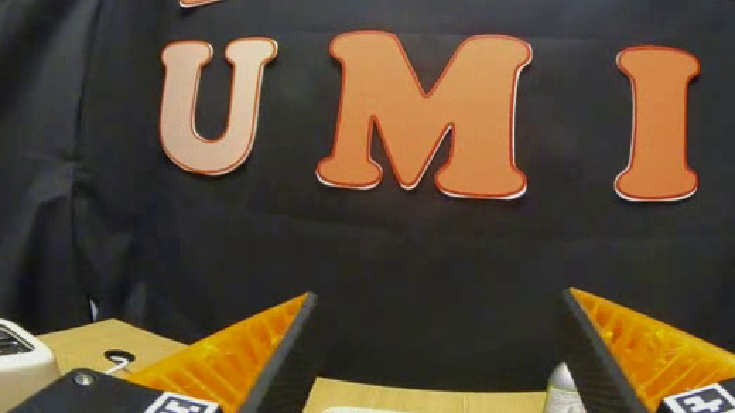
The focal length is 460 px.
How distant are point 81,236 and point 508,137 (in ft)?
3.455

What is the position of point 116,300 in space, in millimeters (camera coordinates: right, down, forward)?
(-658, 316, 1077)

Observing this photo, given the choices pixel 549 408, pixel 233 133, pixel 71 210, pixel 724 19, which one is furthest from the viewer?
pixel 71 210

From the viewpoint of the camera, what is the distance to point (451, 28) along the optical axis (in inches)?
29.94

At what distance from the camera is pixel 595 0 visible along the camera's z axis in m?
0.675

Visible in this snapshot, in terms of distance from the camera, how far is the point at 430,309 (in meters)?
0.782

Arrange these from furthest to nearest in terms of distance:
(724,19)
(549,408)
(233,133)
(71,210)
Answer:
(71,210), (233,133), (724,19), (549,408)

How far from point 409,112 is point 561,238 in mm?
357

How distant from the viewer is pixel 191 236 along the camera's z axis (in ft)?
3.173

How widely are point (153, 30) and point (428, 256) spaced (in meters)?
0.898

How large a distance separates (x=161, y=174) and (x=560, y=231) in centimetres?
83.9

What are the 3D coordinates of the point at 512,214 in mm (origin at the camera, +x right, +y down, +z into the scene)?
(234, 20, 735)

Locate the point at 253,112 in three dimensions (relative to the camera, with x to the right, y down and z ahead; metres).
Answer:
(-0.231, -0.205, 0.892)

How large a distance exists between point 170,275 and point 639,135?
40.24 inches

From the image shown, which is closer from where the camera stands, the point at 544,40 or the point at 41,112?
the point at 544,40

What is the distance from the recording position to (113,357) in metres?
0.673

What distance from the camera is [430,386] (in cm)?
78.2

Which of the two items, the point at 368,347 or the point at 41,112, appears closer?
the point at 368,347

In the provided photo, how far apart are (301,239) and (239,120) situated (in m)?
0.299

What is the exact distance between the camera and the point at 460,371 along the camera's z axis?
2.516 feet

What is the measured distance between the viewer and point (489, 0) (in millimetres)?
736

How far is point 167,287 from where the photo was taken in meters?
1.020

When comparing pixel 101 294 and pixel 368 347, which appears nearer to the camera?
pixel 368 347
